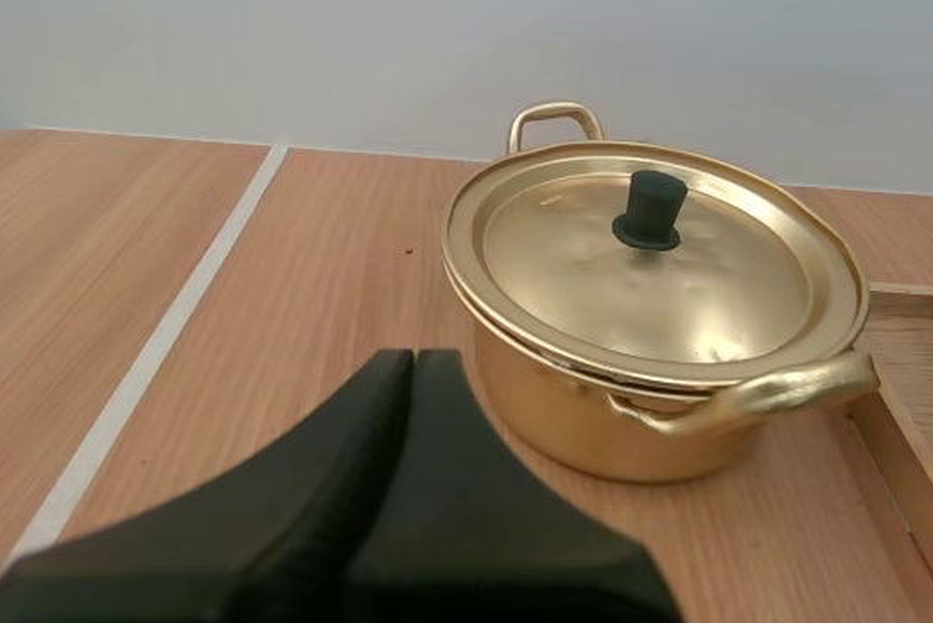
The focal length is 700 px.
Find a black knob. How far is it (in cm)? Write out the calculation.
Location: (648, 210)
Edge pixels: (643, 248), (656, 172)
Apparent size = sqrt((656 - 643)^2 + (248 - 172)^2) = 77 px
Physical size: about 3.1 cm
Depth = focal length * physical size / apparent size = 700 * 3.1 / 77 = 28.2 cm
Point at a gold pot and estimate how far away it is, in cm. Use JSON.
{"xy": [662, 324], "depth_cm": 24.6}
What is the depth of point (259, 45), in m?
0.459
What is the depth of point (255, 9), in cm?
44.7
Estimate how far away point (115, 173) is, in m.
0.451
